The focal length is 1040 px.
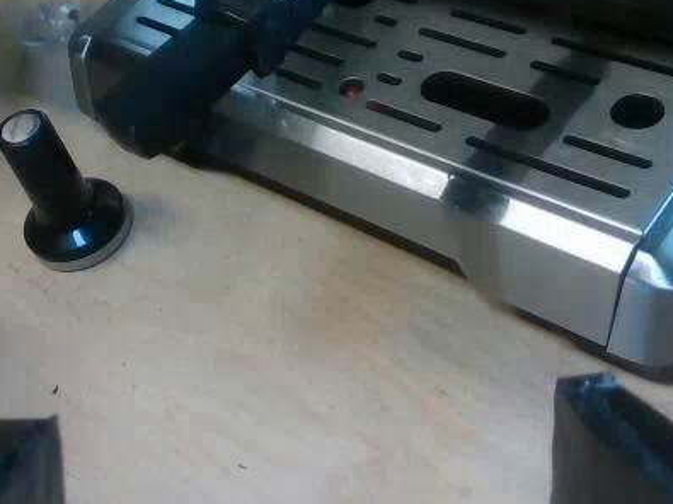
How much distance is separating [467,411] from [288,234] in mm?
123

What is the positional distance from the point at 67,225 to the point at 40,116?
0.056m

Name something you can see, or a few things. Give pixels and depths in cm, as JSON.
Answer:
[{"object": "tamper", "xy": [67, 196], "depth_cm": 46.8}]

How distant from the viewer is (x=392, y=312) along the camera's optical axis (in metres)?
0.433

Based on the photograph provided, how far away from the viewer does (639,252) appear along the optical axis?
0.360 m

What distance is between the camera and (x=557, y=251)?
372mm

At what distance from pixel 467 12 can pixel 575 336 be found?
0.491 ft

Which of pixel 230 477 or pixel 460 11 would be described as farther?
pixel 460 11

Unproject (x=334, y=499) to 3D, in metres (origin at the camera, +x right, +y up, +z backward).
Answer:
(-0.001, -0.091, -0.385)

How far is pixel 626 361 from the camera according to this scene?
1.308 feet

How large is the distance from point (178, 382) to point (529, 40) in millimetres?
204

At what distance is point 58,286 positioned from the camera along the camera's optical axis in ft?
1.566

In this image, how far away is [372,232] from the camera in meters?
0.463

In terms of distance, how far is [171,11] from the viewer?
0.501 metres

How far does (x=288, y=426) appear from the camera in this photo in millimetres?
407

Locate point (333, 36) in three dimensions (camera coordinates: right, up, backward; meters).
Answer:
(-0.002, 0.097, -0.467)

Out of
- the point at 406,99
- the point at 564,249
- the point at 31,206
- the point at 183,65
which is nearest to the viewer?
the point at 183,65

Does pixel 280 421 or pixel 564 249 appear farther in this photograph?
pixel 280 421
